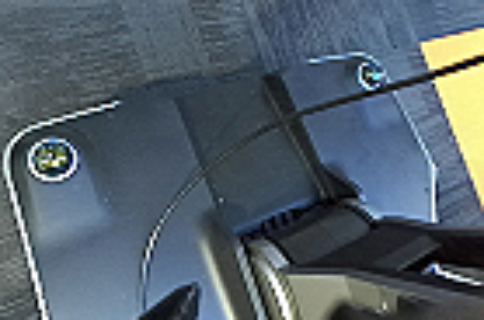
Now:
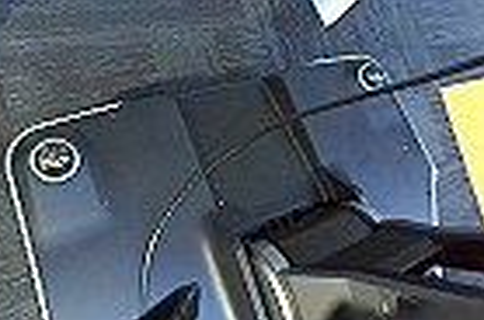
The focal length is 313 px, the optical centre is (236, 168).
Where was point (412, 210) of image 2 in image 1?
[411, 206]
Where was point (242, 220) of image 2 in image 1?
[241, 219]
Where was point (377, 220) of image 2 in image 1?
[375, 217]
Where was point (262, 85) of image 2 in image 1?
[262, 84]
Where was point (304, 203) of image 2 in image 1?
[303, 201]
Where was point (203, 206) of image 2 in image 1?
[203, 206]
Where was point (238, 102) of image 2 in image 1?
[234, 101]
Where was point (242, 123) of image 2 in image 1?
[239, 122]
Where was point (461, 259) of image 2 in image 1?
[460, 255]
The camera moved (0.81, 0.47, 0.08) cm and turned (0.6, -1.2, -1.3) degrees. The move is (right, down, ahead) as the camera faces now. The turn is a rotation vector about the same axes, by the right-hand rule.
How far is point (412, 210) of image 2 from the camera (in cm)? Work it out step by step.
Match in image 1: (411, 206)
Lens distortion: small
Corrected for the turn = (411, 206) rotated by (-0.6, 1.2, 1.3) degrees = (419, 214)
Parallax in x = 419 − 412 = 7 px, too small to triangulate
Depth by eye ≈ 54.7 cm
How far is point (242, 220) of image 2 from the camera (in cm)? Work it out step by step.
Match in image 1: (241, 219)
Lens distortion: small
Corrected for the turn = (241, 219) rotated by (-0.6, 1.2, 1.3) degrees = (246, 223)
Parallax in x = 246 − 242 = 4 px, too small to triangulate
Depth by eye ≈ 46.0 cm
